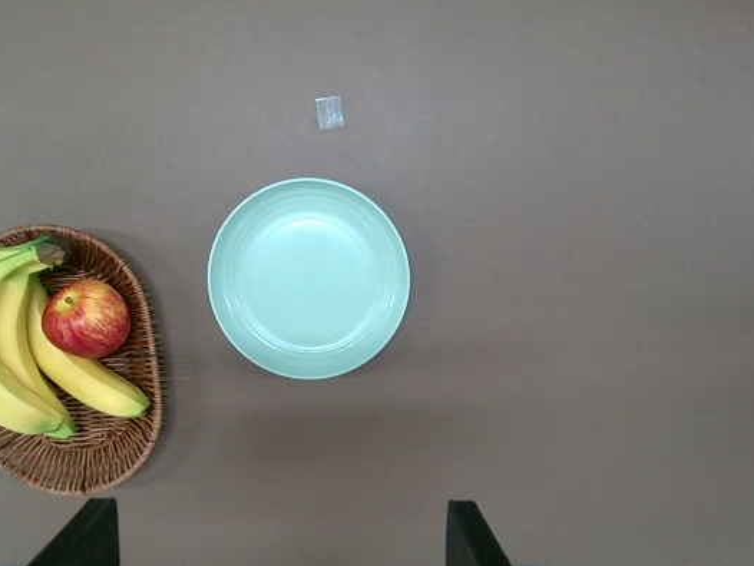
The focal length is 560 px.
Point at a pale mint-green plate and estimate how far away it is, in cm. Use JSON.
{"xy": [308, 278], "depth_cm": 56.3}
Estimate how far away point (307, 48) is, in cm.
53.8
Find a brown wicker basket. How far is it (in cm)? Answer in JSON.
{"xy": [93, 459], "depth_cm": 59.1}
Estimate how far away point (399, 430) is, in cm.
58.7
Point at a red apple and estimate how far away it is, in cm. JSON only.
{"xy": [88, 317], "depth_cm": 52.2}
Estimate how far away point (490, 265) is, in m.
0.559
